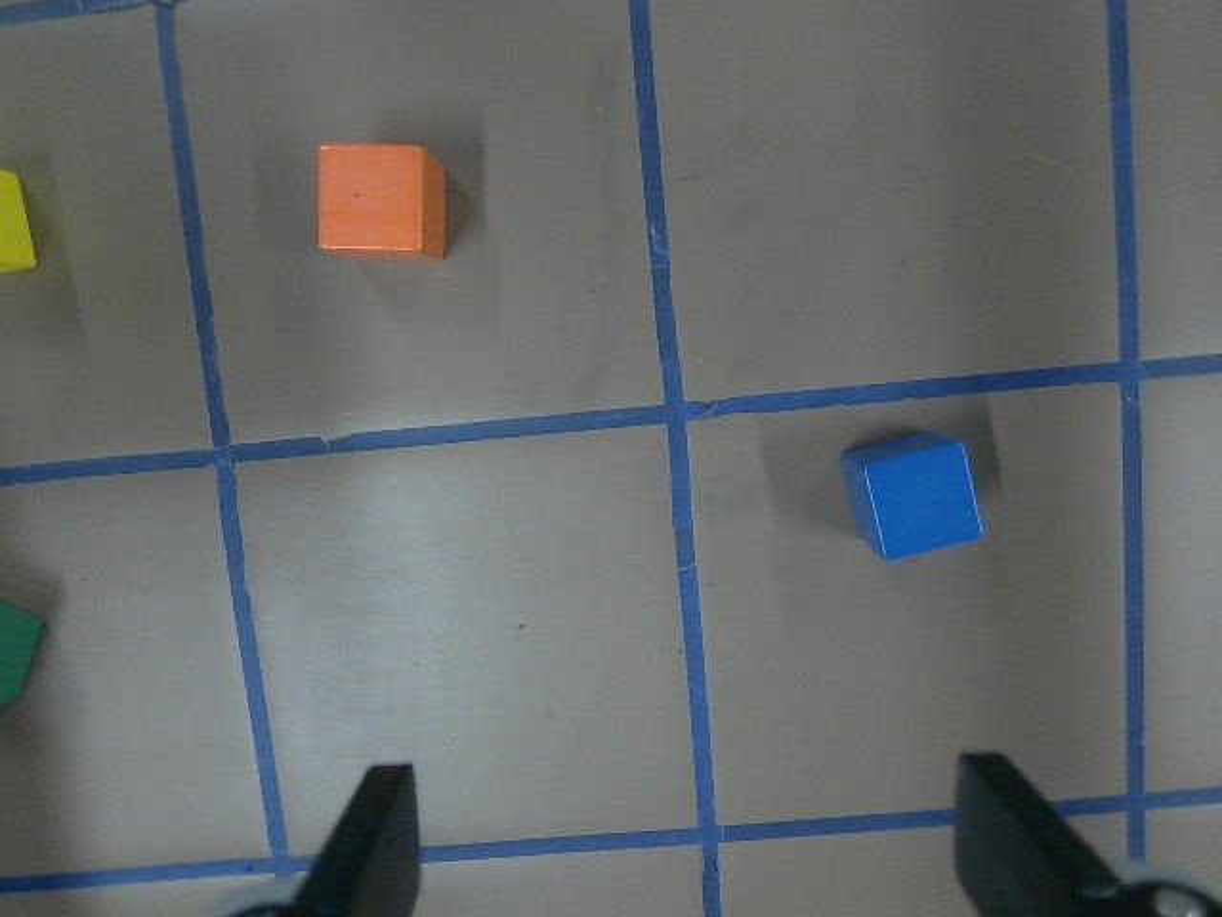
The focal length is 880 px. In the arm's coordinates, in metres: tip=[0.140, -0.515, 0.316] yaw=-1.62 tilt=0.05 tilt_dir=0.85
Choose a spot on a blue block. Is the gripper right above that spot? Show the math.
Blue block: at (909, 482)
Where the gripper would land: (663, 529)
Offset right in the image ≈ 0.118 m
Offset up in the image ≈ 0.028 m
Image right, in the arm's axes = (cos(yaw), sin(yaw)) = (cos(-1.62), sin(-1.62)) = (-0.049, -0.999)
Image up, in the arm's axes = (-sin(yaw), cos(yaw)) = (0.999, -0.049)
Move = offset right × image right + offset up × image up = 0.118 × (-0.049, -0.999) + 0.028 × (0.999, -0.049) = (0.022, -0.119) m
Goal = tip + move = (0.140, -0.515) + (0.022, -0.119) = (0.162, -0.634) m
Distance to move = √(0.022² + (-0.119)²) = 0.121 m
Lined up (within 0.02 m)? 0.121 ≥ 0.02, so no
